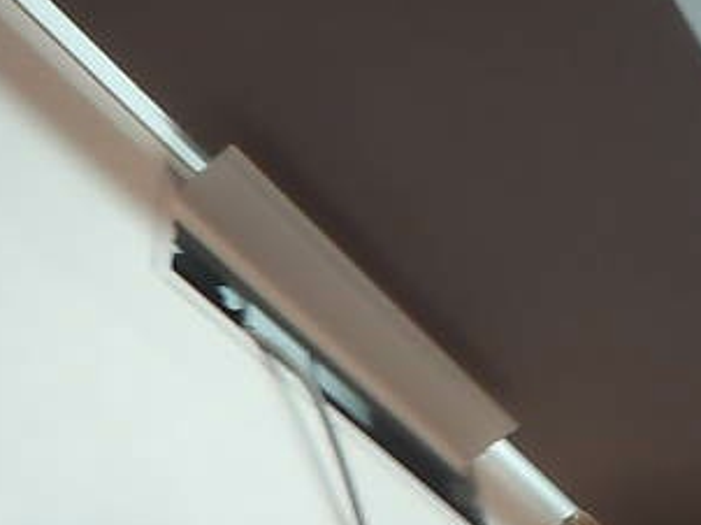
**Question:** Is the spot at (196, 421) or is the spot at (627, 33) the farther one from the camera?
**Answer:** The spot at (627, 33).

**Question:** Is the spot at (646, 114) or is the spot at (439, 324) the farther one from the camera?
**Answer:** The spot at (439, 324).

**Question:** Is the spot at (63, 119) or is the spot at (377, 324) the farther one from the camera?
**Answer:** The spot at (377, 324).

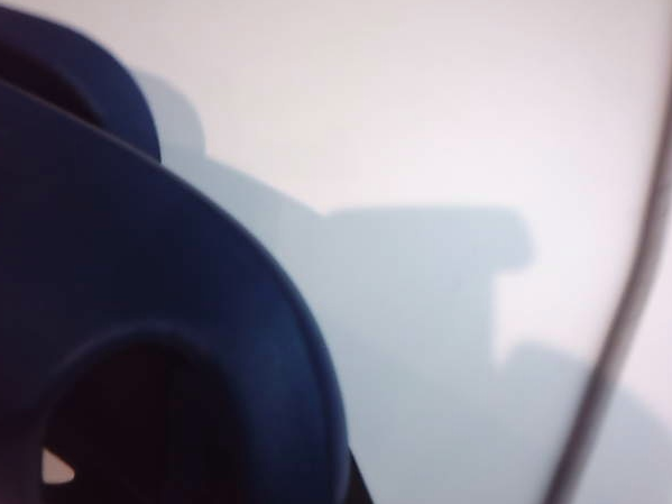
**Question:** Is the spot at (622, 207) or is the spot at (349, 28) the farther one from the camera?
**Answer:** The spot at (349, 28).

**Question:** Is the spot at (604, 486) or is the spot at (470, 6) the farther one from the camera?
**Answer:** The spot at (470, 6).

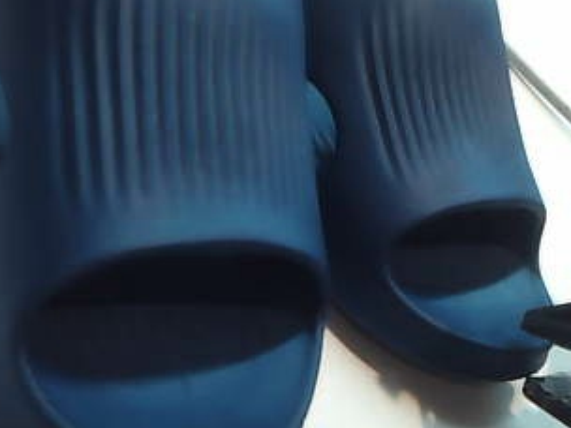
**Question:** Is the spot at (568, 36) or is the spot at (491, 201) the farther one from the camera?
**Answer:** The spot at (568, 36).

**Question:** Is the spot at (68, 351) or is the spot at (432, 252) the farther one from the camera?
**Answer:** The spot at (432, 252).

